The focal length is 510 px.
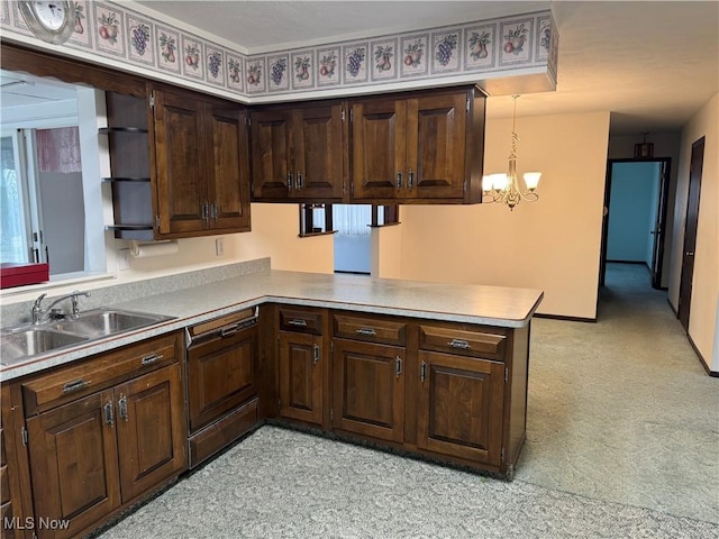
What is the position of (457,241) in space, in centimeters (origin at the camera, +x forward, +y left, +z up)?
(659, -128, 36)

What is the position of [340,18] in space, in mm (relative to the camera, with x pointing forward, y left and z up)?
(2750, 101, 1364)

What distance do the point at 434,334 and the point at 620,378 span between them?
2.32m

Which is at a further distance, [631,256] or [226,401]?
[631,256]

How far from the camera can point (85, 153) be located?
9.19ft

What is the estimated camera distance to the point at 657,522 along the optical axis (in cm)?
230

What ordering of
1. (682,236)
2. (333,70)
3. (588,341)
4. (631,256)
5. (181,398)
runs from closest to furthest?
1. (181,398)
2. (333,70)
3. (588,341)
4. (682,236)
5. (631,256)

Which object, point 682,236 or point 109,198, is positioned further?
point 682,236

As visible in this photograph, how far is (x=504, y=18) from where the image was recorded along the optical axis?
263cm

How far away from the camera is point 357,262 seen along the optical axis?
370 inches

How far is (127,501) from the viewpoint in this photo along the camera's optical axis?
2.30 m

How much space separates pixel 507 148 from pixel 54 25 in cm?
525

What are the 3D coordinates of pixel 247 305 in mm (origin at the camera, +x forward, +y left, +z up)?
(2947, 651, -213)

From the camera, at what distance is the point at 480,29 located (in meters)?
2.70

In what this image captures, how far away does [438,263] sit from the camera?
6.78 metres

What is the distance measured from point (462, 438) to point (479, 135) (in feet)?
5.64

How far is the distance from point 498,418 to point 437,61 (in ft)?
6.42

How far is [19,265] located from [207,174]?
1.11m

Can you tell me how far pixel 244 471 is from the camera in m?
2.73

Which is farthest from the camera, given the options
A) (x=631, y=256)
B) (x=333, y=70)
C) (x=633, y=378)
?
(x=631, y=256)

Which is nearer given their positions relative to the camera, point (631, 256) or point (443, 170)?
point (443, 170)

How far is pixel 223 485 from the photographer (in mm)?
2584

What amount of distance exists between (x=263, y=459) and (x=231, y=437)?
0.79 feet
